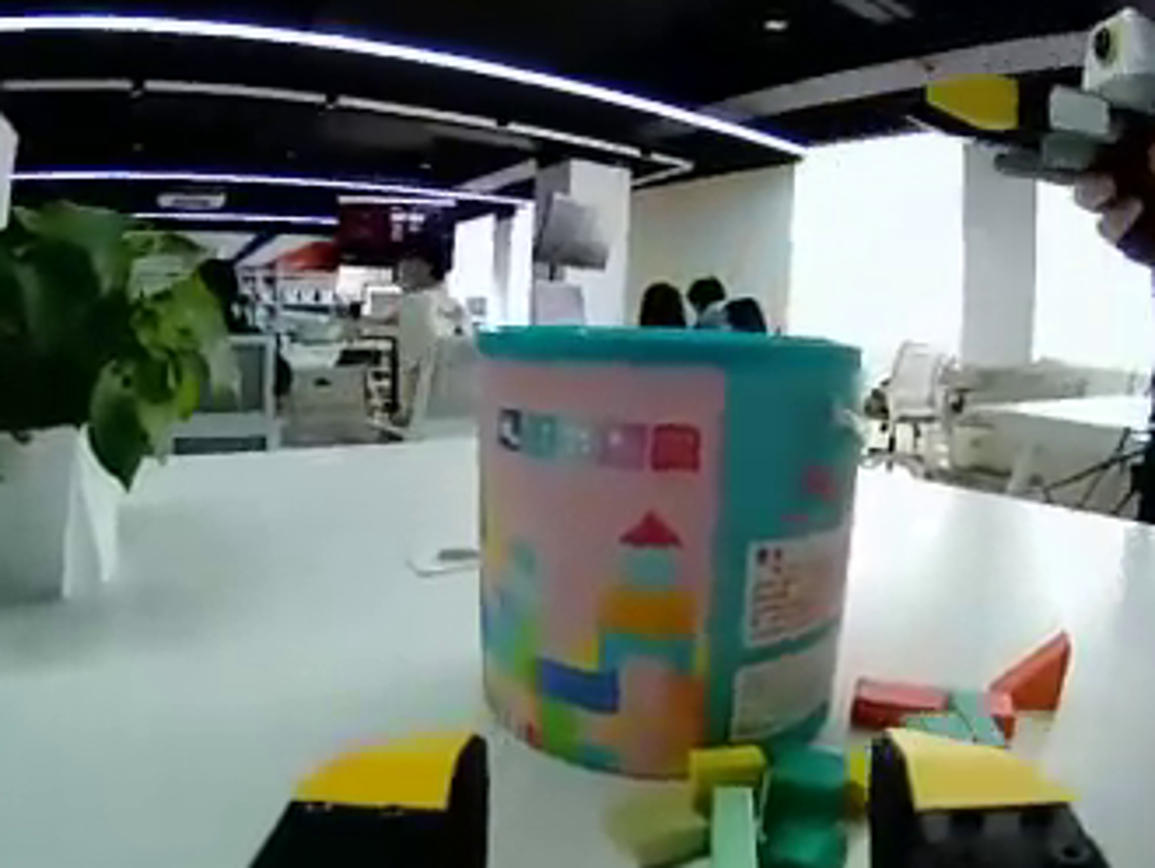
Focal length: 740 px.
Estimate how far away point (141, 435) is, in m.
0.402
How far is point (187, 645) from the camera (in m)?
0.387
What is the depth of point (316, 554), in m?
0.595
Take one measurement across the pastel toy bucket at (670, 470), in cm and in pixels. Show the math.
Actual size ≈ 16.9 cm
Edge pixels: (484, 551), (845, 551)
Apparent size = 845 − 484 = 361 px
